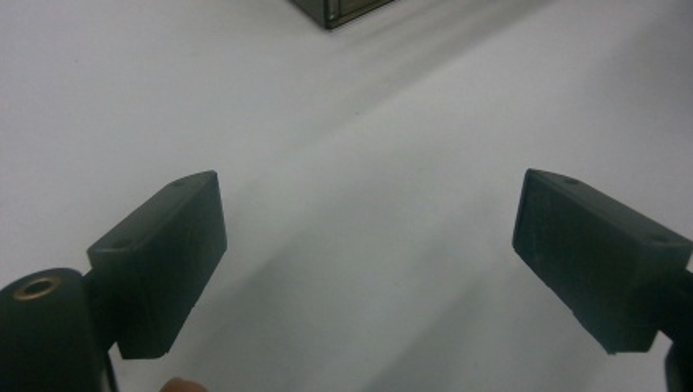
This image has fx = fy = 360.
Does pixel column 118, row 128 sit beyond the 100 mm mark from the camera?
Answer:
Yes.
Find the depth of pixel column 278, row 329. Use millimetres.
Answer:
Somewhere near 101 mm.
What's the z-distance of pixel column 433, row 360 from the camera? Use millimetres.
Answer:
The camera is 98 mm from pixel column 433, row 360.
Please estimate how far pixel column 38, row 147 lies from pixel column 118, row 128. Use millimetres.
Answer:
roughly 28 mm
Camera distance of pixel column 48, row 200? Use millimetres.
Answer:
121 mm.
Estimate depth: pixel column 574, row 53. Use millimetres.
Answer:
Close to 168 mm.
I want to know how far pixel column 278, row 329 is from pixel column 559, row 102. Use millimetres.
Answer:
145 mm or so.
